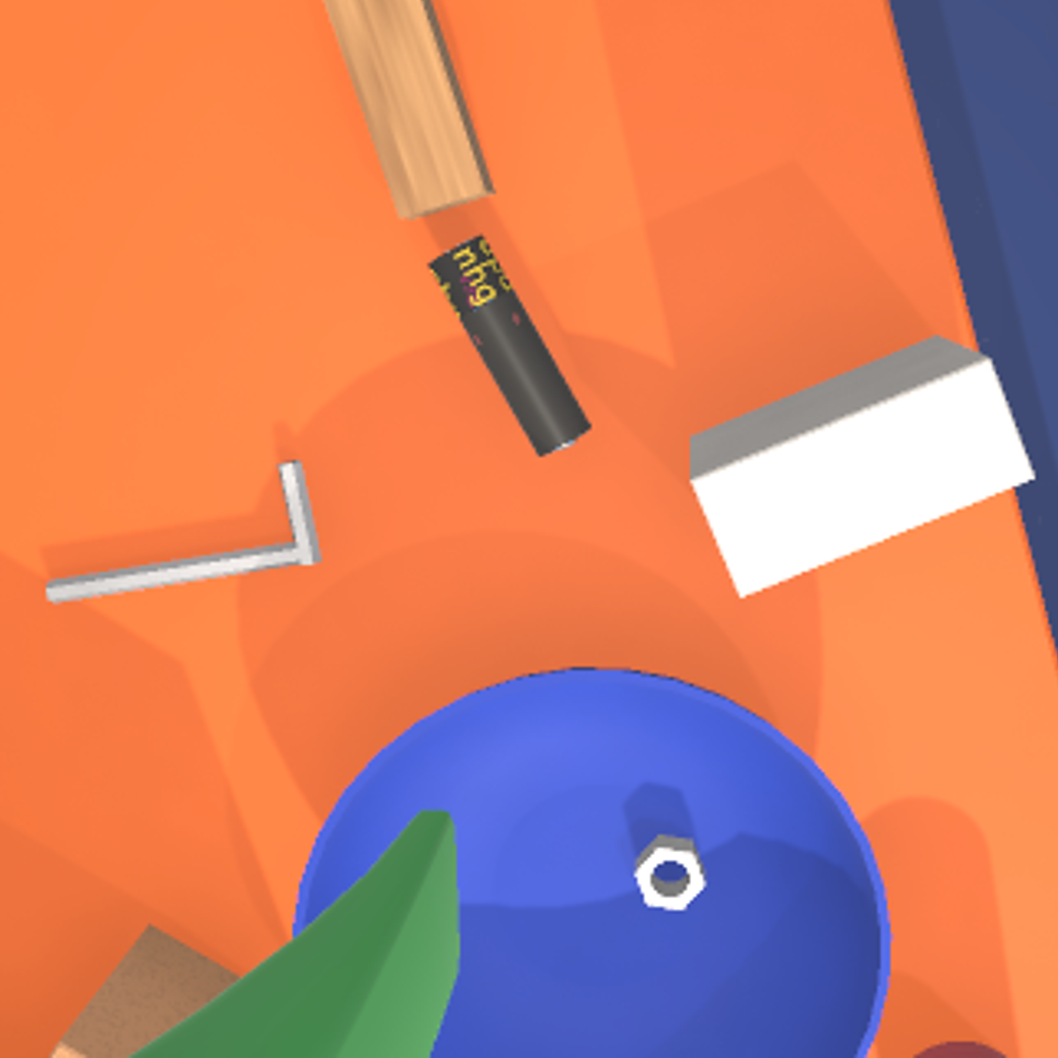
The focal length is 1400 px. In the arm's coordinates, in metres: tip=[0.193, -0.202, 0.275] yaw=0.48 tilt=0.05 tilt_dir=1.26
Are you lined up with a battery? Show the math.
Battery: pixel (510, 346)
Spot straight below the gripper: (740, 461)
Gap right in the image ≈ -0.064 m
Gap up in the image ≈ 0.024 m
Image right, in the arm's axes = (cos(yaw), sin(yaw)) = (cos(0.48), sin(0.48)) = (0.887, 0.462)
Image up, in the arm's axes = (-sin(yaw), cos(yaw)) = (-0.462, 0.887)
Move = gap right × image right + gap up × image up = -0.064 × (0.887, 0.462) + 0.024 × (-0.462, 0.887) = (-0.068, -0.008) m
Goal = tip + move = (0.193, -0.202) + (-0.068, -0.008) = (0.125, -0.210) m
Length of the move = √((-0.068)² + (-0.008)²) = 0.068 m
Lined up (within 0.02 m)? 0.068 ≥ 0.02, so no
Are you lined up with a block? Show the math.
Block: pixel (409, 93)
Spot straight below the gripper: (740, 461)
Gap right in the image ≈ -0.091 m
Gap up in the image ≈ 0.095 m
Image right, in the arm's axes = (cos(yaw), sin(yaw)) = (cos(0.48), sin(0.48)) = (0.887, 0.462)
Image up, in the arm's axes = (-sin(yaw), cos(yaw)) = (-0.462, 0.887)
Move = gap right × image right + gap up × image up = -0.091 × (0.887, 0.462) + 0.095 × (-0.462, 0.887) = (-0.125, 0.042) m
Goal = tip + move = (0.193, -0.202) + (-0.125, 0.042) = (0.068, -0.160) m
Length of the move = √((-0.125)² + 0.042²) = 0.132 m
Lined up (within 0.02 m)? 0.132 ≥ 0.02, so no
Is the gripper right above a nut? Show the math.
Nut: pixel (662, 888)
Spot straight below the gripper: (740, 461)
Gap right in the image ≈ -0.022 m
Gap up in the image ≈ -0.149 m
Image right, in the arm's axes = (cos(yaw), sin(yaw)) = (cos(0.48), sin(0.48)) = (0.887, 0.462)
Image up, in the arm's axes = (-sin(yaw), cos(yaw)) = (-0.462, 0.887)
Move = gap right × image right + gap up × image up = -0.022 × (0.887, 0.462) + (-0.149) × (-0.462, 0.887) = (0.049, -0.142) m
Goal = tip + move = (0.193, -0.202) + (0.049, -0.142) = (0.242, -0.344) m
Length of the move = √(0.049² + (-0.142)²) = 0.150 m
Lined up (within 0.02 m)? 0.150 ≥ 0.02, so no
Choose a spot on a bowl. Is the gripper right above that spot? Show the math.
Bowl: pixel (576, 888)
Spot straight below the gripper: (740, 461)
Gap right in the image ≈ -0.050 m
Gap up in the image ≈ -0.150 m
Image right, in the arm's axes = (cos(yaw), sin(yaw)) = (cos(0.48), sin(0.48)) = (0.887, 0.462)
Image up, in the arm's axes = (-sin(yaw), cos(yaw)) = (-0.462, 0.887)
Move = gap right × image right + gap up × image up = -0.050 × (0.887, 0.462) + (-0.150) × (-0.462, 0.887) = (0.025, -0.156) m
Goal = tip + move = (0.193, -0.202) + (0.025, -0.156) = (0.218, -0.358) m
Length of the move = √(0.025² + (-0.156)²) = 0.158 m
Lined up (within 0.02 m)? 0.158 ≥ 0.02, so no
